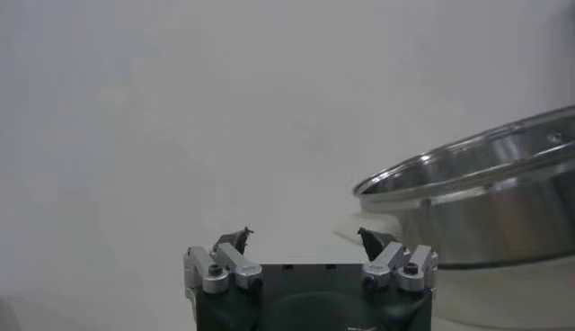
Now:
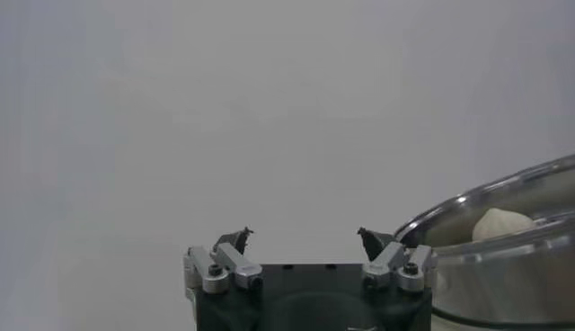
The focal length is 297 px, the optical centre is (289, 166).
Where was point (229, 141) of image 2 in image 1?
[195, 90]
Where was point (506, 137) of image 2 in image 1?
[474, 104]
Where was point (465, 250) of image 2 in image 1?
[420, 193]
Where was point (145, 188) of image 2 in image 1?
[101, 135]
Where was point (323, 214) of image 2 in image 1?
[291, 171]
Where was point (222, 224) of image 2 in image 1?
[186, 177]
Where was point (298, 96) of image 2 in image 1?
[271, 47]
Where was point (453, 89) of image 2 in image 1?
[429, 52]
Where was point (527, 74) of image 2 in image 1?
[501, 43]
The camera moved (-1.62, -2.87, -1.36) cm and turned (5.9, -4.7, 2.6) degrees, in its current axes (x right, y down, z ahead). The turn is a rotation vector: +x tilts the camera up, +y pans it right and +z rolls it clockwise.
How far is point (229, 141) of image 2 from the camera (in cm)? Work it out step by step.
Match in image 1: (195, 90)
Lens distortion: small
With the camera's turn undone = (195, 90) rotated by (-5.9, 4.7, -2.6) degrees = (220, 127)
Shift in y = 127 - 141 = -14 px
Pixels from centre = 127 - 166 = -39 px
Depth = (focal length · move down - pixels from centre · move ahead) / shift = (297 · (-2.87) - (-39) · (-1.36)) / (-14) = (-852.39 - 53.04) / (-14) = -905.43 / (-14) = 64.7 cm
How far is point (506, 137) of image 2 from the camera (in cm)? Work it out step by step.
Match in image 1: (474, 104)
Lens distortion: small
With the camera's turn undone = (474, 104) rotated by (-5.9, 4.7, -2.6) degrees = (503, 124)
Shift in y = 124 - 137 = -13 px
Pixels from centre = 124 - 166 = -42 px
Depth = (focal length · move down - pixels from centre · move ahead) / shift = (297 · (-2.87) - (-42) · (-1.36)) / (-13) = (-852.39 - 57.12) / (-13) = -909.51 / (-13) = 70.0 cm
